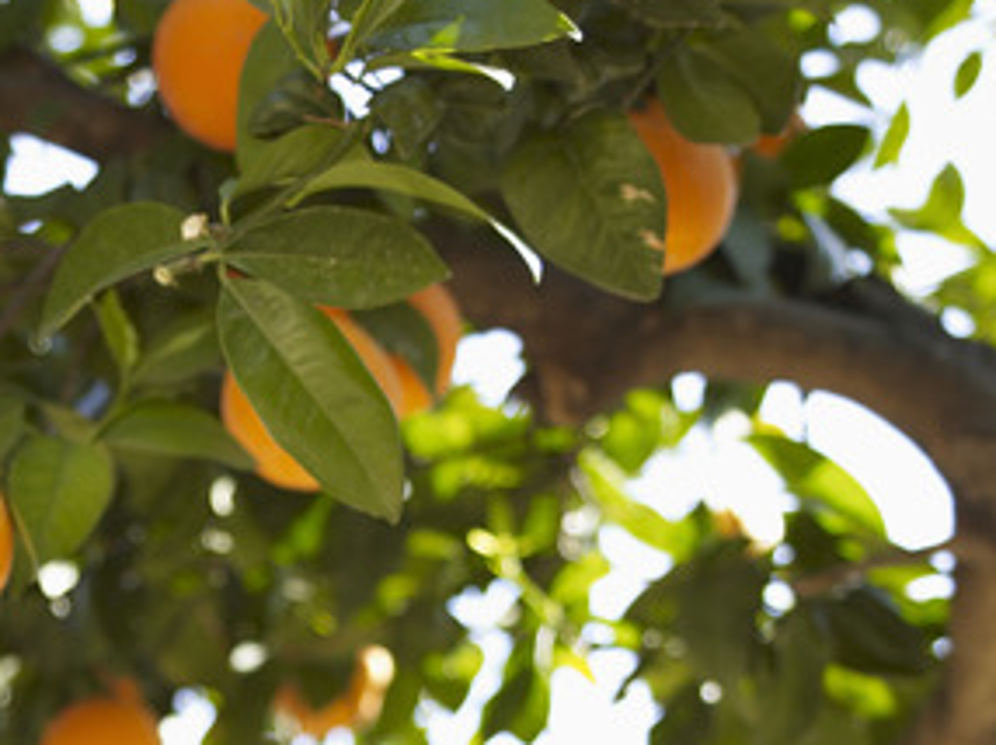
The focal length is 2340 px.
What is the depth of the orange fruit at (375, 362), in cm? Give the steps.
Endpoints: (256, 475), (405, 362)
Real size ~ 14.3 cm
Size in pixels = sqrt((405 - 256)**2 + (475 - 362)**2) = 187 px
Depth = focal length * real size / size in pixels = 2340 * 14.3 / 187 = 178.9 cm
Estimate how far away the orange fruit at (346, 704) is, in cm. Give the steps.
Endpoints: (278, 718), (394, 659)
Real size ~ 17.6 cm
Size in pixels = sqrt((394 - 278)**2 + (718 - 659)**2) = 130 px
Depth = focal length * real size / size in pixels = 2340 * 17.6 / 130 = 316.8 cm
